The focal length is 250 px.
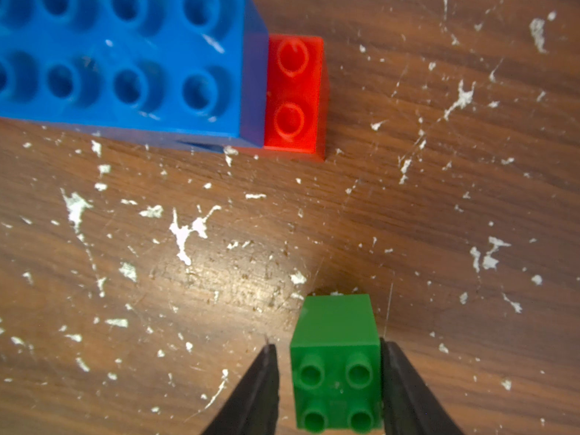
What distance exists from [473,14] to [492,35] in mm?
11

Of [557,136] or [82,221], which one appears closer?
[557,136]

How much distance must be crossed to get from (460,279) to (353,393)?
0.226ft

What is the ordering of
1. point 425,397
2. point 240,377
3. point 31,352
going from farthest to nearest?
point 31,352 > point 240,377 > point 425,397

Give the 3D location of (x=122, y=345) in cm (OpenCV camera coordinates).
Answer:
(-8.9, 6.5, 14.7)

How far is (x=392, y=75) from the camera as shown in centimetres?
10.3

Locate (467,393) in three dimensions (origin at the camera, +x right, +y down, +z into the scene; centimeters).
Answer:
(8.7, 8.0, 11.1)

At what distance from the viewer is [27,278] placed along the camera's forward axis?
0.502 ft

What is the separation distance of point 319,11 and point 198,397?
187 millimetres

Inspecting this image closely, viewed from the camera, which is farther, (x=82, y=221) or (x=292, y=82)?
(x=82, y=221)

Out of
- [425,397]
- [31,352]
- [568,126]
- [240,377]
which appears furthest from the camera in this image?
[31,352]

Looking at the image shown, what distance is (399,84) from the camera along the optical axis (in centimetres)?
10.3

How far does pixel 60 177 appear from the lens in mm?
142

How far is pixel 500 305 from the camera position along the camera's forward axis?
10.3 centimetres

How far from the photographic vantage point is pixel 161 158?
0.425 ft

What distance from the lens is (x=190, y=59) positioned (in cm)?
6.1

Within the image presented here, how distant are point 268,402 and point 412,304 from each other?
7.3cm

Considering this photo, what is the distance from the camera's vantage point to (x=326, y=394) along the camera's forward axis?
82 millimetres

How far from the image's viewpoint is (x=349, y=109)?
10.8cm

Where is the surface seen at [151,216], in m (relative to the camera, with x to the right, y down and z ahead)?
(-0.068, 0.000, 0.134)

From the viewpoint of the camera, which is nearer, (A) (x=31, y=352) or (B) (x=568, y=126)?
(B) (x=568, y=126)

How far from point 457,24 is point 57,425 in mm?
282

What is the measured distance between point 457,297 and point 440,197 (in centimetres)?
4.5
